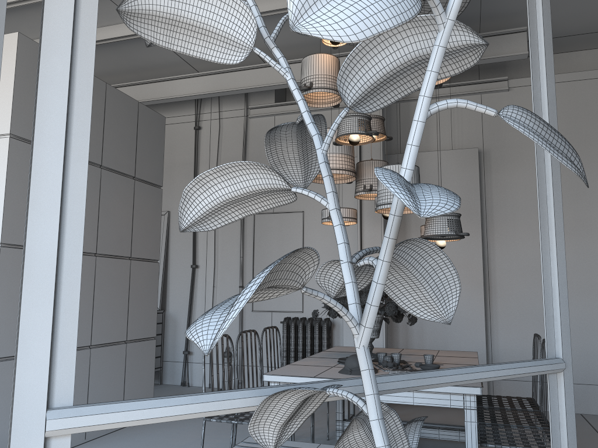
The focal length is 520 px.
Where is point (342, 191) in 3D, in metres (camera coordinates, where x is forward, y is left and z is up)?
(6.59, -0.55, 0.42)

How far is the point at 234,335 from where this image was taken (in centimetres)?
698

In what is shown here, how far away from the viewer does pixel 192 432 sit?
4744 millimetres

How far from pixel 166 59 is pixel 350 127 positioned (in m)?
4.05

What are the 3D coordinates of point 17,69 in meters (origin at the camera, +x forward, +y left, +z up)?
(3.94, 2.14, 1.18)

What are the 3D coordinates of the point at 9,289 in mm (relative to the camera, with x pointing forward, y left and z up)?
(3806, 2127, -483)

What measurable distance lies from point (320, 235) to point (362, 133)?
10.4 feet

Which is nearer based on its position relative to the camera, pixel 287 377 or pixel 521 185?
pixel 287 377

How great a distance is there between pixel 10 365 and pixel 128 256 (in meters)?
1.60

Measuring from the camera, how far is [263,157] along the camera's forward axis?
7.19 metres

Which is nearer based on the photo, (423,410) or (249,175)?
(249,175)

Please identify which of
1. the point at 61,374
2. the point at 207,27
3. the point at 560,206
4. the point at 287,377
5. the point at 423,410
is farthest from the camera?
the point at 423,410

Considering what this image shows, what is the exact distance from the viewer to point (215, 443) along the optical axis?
4420mm

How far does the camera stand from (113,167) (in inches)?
196

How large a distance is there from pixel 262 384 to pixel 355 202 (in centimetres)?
292

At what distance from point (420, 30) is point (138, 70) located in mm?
7433

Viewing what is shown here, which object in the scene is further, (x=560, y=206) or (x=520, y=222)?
(x=520, y=222)

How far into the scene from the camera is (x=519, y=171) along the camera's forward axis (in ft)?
20.1

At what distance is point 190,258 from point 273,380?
14.8 ft

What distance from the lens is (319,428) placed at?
4923 millimetres

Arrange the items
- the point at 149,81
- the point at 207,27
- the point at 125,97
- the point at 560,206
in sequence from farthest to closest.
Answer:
the point at 149,81 → the point at 125,97 → the point at 560,206 → the point at 207,27

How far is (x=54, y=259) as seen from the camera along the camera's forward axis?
0.47 meters

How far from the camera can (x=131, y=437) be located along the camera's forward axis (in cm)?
458
